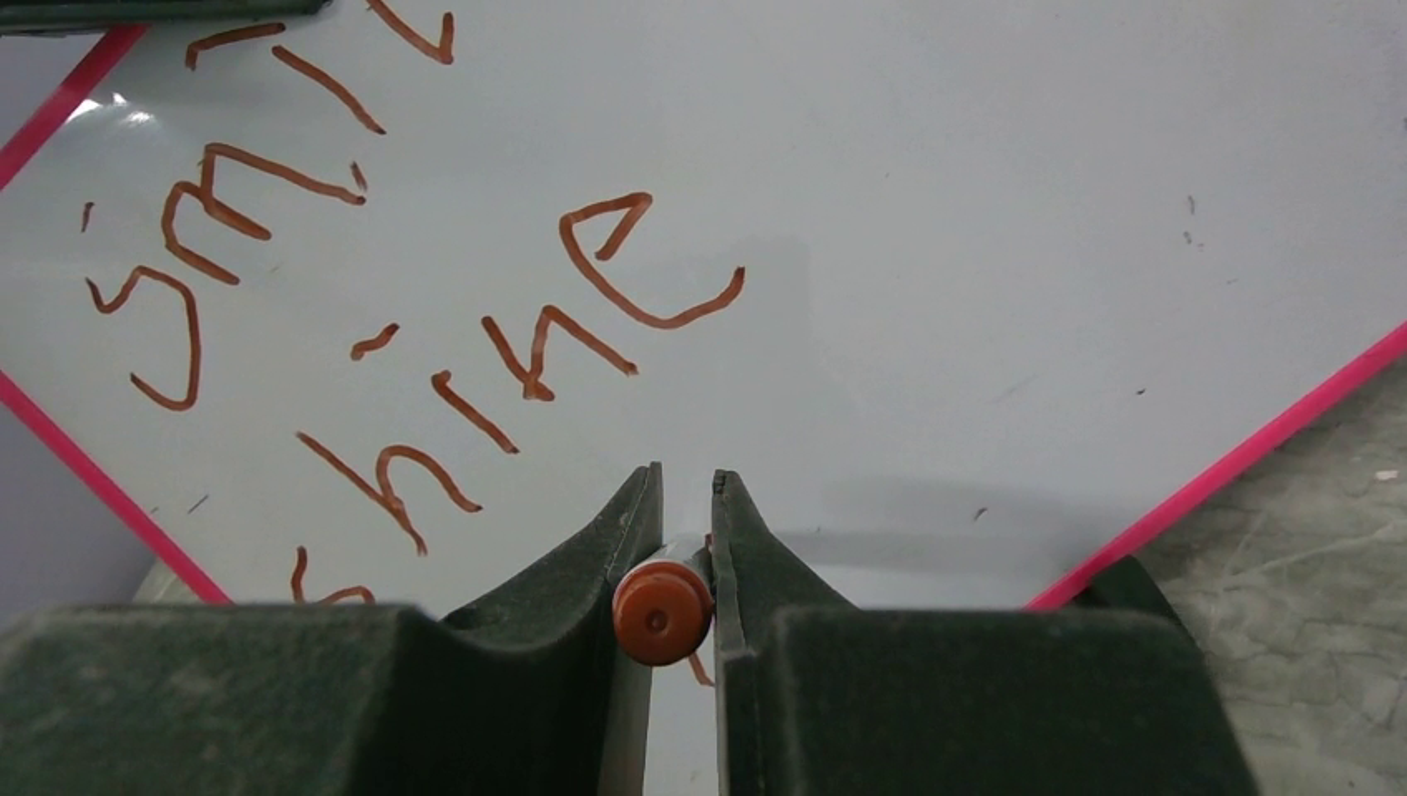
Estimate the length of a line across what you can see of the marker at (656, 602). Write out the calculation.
Actual span ≈ 1.2 cm
Edges: (612, 605), (713, 599)
Span in pixels = √((713 − 612)² + (605 − 599)²) = 101 px
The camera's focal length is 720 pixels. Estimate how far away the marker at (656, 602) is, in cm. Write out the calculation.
Distance from the camera = focal length × actual span / span in pixels = 720 × 1.2 / 101 = 8.6 cm
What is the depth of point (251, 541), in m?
0.204
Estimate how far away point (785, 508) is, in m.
0.202
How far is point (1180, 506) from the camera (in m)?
0.197
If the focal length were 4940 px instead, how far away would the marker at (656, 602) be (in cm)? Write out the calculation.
Distance from the camera = focal length × actual span / span in pixels = 4940 × 1.2 / 101 = 58.7 cm
